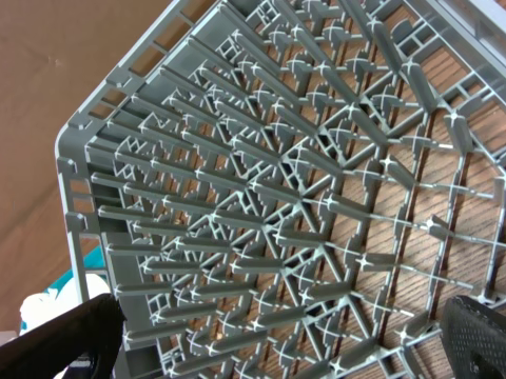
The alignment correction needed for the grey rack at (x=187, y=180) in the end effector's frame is 5.1 in left and 4.3 in down.
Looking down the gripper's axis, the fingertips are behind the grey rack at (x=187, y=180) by 13.7 in.
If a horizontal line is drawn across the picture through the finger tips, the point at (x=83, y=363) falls below it.
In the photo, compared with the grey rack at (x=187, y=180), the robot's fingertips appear lower.
